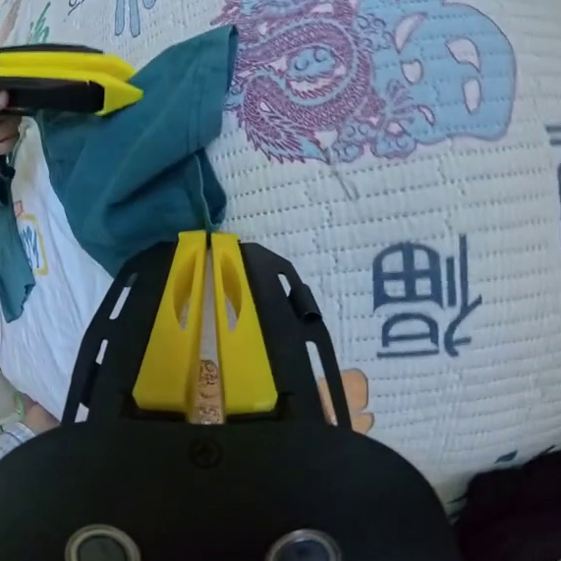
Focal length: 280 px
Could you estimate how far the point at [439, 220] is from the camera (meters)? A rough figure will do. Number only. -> 0.14
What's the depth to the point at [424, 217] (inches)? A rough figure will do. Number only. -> 5
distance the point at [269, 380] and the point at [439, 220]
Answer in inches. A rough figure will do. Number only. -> 5
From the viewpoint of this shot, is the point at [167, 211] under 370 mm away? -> yes
